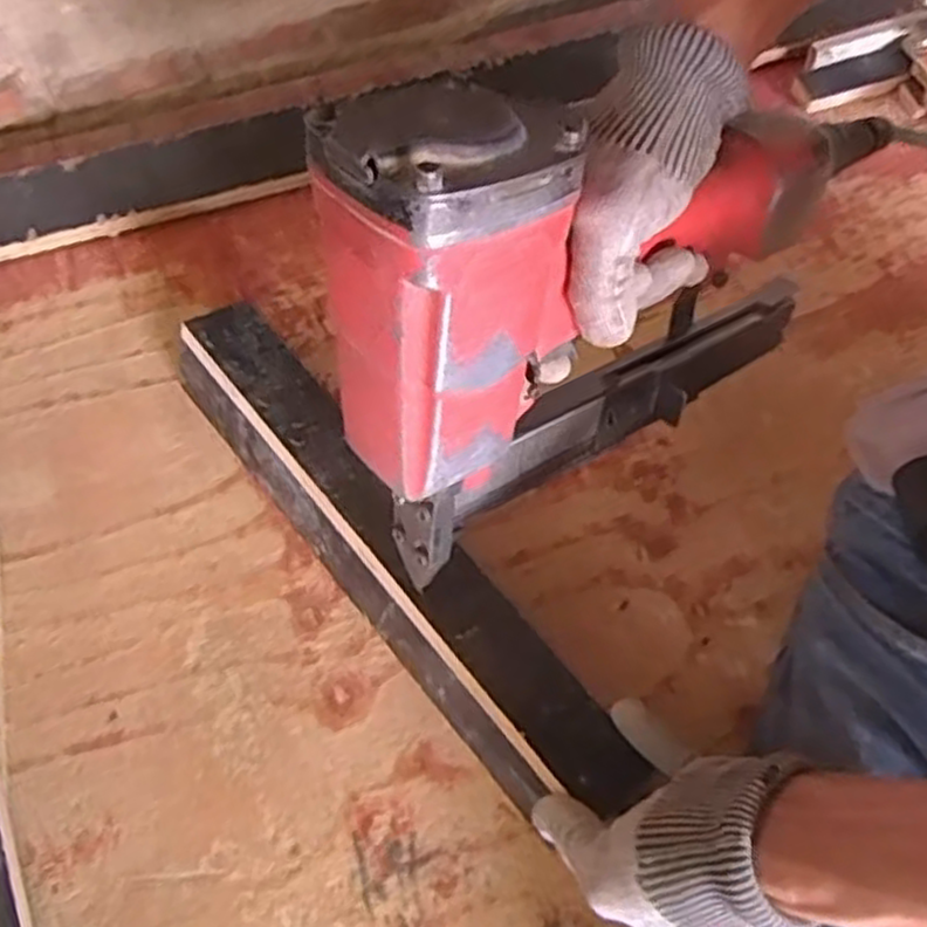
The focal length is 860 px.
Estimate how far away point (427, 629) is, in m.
0.47
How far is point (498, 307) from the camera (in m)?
0.35
